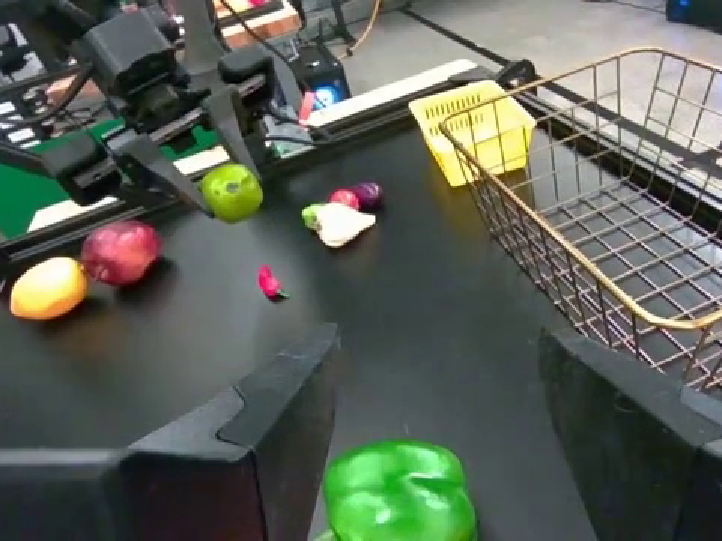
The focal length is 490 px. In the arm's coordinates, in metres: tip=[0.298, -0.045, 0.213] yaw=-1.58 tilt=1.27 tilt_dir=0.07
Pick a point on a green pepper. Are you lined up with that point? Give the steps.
Green pepper: pixel (396, 493)
Spot straight below the gripper: below the picture
Offset right in the picture ≈ -0.049 m
Offset up in the picture ≈ 0.045 m
Picture right, in the arm's axes = (cos(yaw), sin(yaw)) = (cos(-1.58), sin(-1.58)) = (-0.009, -1.000)
Picture up, in the arm's axes = (-sin(yaw), cos(yaw)) = (1.000, -0.009)
Move = offset right × picture right + offset up × picture up = -0.049 × (-0.009, -1.000) + 0.045 × (1.000, -0.009) = (0.045, 0.049) m
New position = tip + move = (0.298, -0.045) + (0.045, 0.049) = (0.343, 0.004) m
Distance to move = √(0.045² + 0.049²) = 0.067 m
Lined up (within 0.02 m)? 0.067 ≥ 0.02, so no
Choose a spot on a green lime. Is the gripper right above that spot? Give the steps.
Green lime: pixel (232, 190)
Spot straight below the gripper: below the picture
Offset right in the picture ≈ -0.156 m
Offset up in the picture ≈ 0.239 m
Picture right, in the arm's axes = (cos(yaw), sin(yaw)) = (cos(-1.58), sin(-1.58)) = (-0.009, -1.000)
Picture up, in the arm's axes = (-sin(yaw), cos(yaw)) = (1.000, -0.009)
Move = offset right × picture right + offset up × picture up = -0.156 × (-0.009, -1.000) + 0.239 × (1.000, -0.009) = (0.240, 0.154) m
New position = tip + move = (0.298, -0.045) + (0.240, 0.154) = (0.538, 0.109) m
Distance to move = √(0.240² + 0.154²) = 0.285 m
Lined up (within 0.02 m)? 0.285 ≥ 0.02, so no
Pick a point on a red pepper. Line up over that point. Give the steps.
Red pepper: pixel (268, 283)
Spot straight below the gripper: below the picture
Offset right in the picture ≈ -0.199 m
Offset up in the picture ≈ 0.299 m
Picture right, in the arm's axes = (cos(yaw), sin(yaw)) = (cos(-1.58), sin(-1.58)) = (-0.009, -1.000)
Picture up, in the arm's axes = (-sin(yaw), cos(yaw)) = (1.000, -0.009)
Move = offset right × picture right + offset up × picture up = -0.199 × (-0.009, -1.000) + 0.299 × (1.000, -0.009) = (0.301, 0.196) m
New position = tip + move = (0.298, -0.045) + (0.301, 0.196) = (0.599, 0.151) m
Distance to move = √(0.301² + 0.196²) = 0.359 m
Lined up to begin with (within 0.02 m)? 0.359 ≥ 0.02, so no
